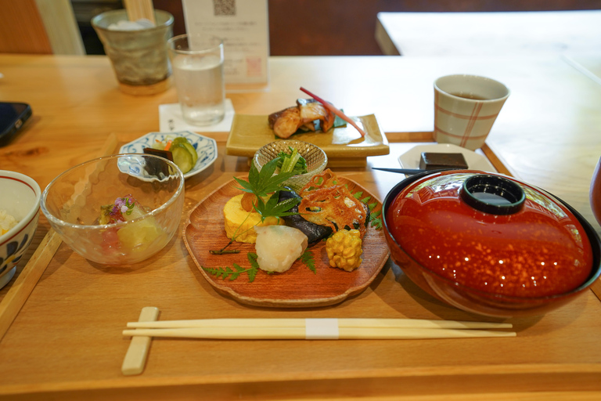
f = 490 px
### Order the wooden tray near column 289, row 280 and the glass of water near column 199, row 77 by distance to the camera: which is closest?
The wooden tray.

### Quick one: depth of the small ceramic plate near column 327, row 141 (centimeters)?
Around 45.5 centimeters.

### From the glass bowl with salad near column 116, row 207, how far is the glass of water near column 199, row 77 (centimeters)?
Around 22.3 centimeters.

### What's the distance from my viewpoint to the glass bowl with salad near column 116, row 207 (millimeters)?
Around 343 millimeters.

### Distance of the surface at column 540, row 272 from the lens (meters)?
Around 0.256 meters.

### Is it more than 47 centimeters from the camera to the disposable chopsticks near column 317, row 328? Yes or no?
No.

